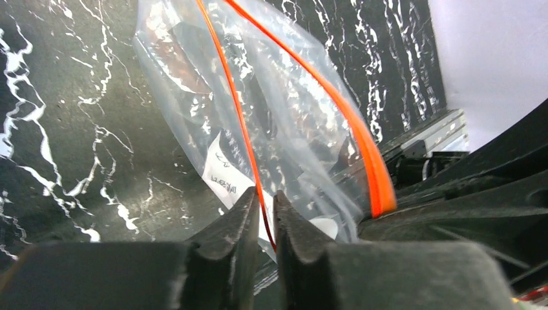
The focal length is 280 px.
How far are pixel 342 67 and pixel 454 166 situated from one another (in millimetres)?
340

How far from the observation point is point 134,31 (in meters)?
0.28

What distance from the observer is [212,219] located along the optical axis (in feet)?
1.09

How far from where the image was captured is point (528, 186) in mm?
119

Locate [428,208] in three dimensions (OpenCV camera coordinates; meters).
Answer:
(0.081, 0.026, 0.140)

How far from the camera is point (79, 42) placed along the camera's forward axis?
0.846 ft

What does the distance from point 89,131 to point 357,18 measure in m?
0.43

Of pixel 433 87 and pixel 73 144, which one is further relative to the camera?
pixel 433 87

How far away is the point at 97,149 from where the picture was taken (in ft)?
0.88

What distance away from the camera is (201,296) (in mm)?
45

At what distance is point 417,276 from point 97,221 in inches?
11.93

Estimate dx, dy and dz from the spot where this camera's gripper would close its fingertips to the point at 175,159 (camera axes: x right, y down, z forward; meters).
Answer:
(-0.101, -0.017, 0.159)

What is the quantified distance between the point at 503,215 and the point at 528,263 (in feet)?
0.12

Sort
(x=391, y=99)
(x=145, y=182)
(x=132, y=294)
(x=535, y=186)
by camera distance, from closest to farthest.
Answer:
(x=132, y=294) → (x=535, y=186) → (x=145, y=182) → (x=391, y=99)

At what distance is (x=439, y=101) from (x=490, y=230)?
585 millimetres

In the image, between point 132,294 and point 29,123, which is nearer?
point 132,294

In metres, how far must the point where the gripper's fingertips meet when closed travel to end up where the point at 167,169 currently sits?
0.19

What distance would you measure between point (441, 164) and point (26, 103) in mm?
520

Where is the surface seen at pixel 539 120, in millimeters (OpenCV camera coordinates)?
(126, -17, 128)

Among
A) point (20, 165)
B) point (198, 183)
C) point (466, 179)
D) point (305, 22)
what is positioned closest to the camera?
point (466, 179)

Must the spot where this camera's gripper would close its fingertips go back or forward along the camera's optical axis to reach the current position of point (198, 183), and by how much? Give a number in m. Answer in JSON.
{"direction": "forward", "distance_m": 0.174}

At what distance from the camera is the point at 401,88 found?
0.54 metres

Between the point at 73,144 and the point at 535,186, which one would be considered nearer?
the point at 535,186

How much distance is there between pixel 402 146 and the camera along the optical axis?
1.787 ft

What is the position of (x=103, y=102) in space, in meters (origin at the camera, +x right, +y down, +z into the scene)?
(-0.161, -0.054, 0.269)

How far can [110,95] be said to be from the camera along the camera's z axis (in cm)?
27.3

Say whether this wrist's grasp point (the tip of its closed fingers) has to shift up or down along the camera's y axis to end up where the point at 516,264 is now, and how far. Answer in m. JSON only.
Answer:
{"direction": "down", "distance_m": 0.035}
